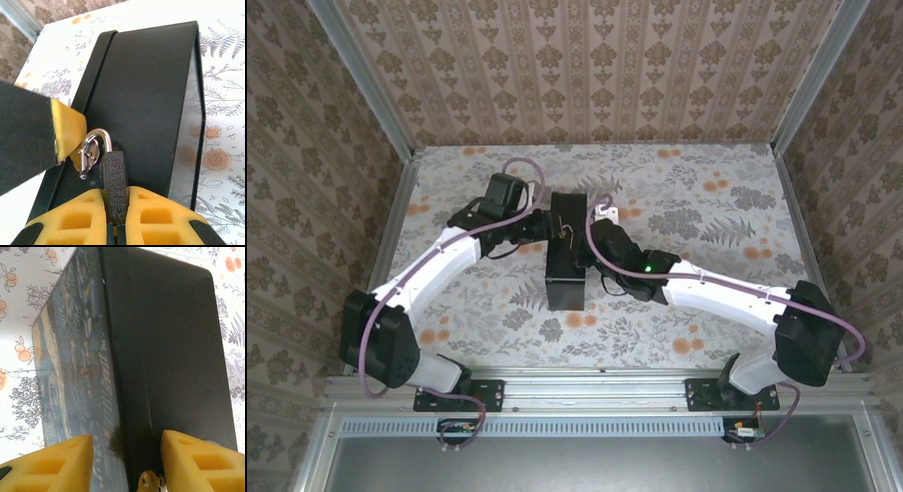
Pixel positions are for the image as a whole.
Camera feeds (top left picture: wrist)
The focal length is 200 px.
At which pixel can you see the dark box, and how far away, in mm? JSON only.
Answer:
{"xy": [152, 92], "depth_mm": 134}

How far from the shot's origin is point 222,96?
29.7 cm

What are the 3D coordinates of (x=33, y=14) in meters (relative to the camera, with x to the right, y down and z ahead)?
(-0.297, -0.362, 0.647)

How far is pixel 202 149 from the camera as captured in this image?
0.274 meters

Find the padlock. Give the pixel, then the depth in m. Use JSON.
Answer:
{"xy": [114, 176], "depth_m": 0.080}

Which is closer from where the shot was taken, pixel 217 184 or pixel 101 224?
pixel 101 224

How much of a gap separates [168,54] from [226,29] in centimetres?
27.2

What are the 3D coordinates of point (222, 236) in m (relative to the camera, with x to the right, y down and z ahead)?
(0.111, 0.127, 0.226)

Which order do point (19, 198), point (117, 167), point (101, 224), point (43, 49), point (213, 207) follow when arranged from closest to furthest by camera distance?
point (101, 224)
point (117, 167)
point (213, 207)
point (19, 198)
point (43, 49)

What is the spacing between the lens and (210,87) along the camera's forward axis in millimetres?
311

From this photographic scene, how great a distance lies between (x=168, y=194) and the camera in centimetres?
10.5

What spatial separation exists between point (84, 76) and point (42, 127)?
75 mm

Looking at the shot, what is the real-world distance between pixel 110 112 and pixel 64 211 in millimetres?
81

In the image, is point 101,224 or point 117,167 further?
point 117,167

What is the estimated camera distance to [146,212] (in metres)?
0.072

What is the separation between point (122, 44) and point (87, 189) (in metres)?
0.117

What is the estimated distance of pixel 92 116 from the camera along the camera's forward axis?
0.145 meters

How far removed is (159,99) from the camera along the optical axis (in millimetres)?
130

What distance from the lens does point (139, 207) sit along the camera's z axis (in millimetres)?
72
